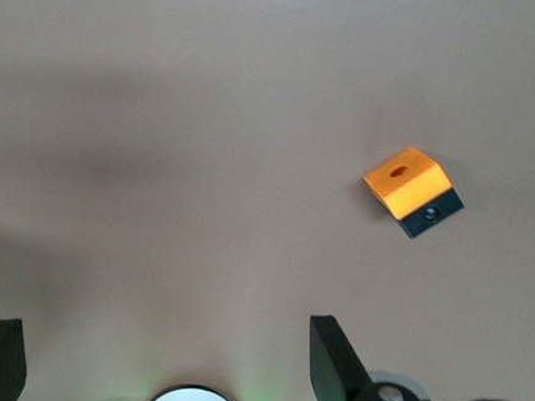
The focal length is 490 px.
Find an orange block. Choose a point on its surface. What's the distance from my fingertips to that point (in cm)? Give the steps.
Where the fingertips would meet: pixel (166, 326), depth ≈ 16.4 cm
Orange block: pixel (412, 179), depth ≈ 54.2 cm
Forward = object depth − fingertip depth = 54.2 − 16.4 = 37.8 cm
Right of the fingertips ≈ 25.0 cm
Down from the fingertips ≈ -2.6 cm
Straight-line distance = √(forward² + right² + down²) = √(37.8² + 25.0² + (-2.6)²) = 45.4 cm
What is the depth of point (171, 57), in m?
0.581
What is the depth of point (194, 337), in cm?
69.0
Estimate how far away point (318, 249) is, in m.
0.649
